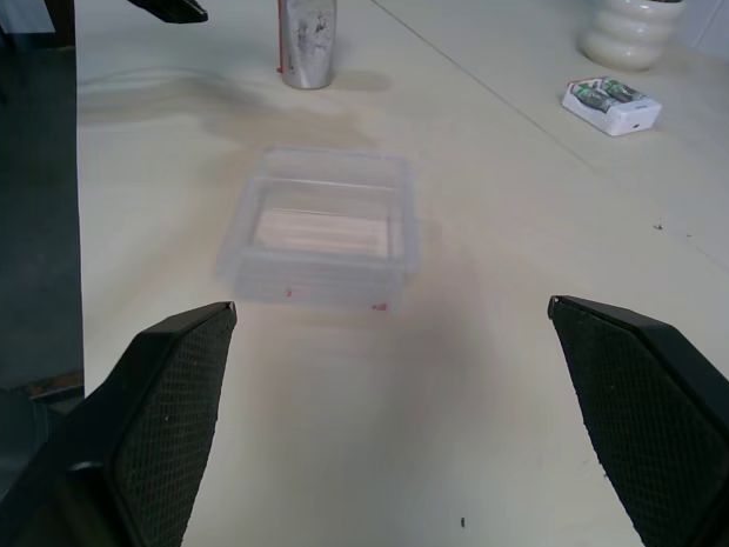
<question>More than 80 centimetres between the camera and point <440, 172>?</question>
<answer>No</answer>
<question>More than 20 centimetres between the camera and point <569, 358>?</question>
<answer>No</answer>
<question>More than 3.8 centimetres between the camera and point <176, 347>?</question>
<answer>Yes</answer>
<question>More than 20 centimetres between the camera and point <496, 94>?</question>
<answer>Yes</answer>
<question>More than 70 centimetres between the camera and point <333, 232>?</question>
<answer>No</answer>
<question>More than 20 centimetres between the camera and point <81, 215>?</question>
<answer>Yes</answer>
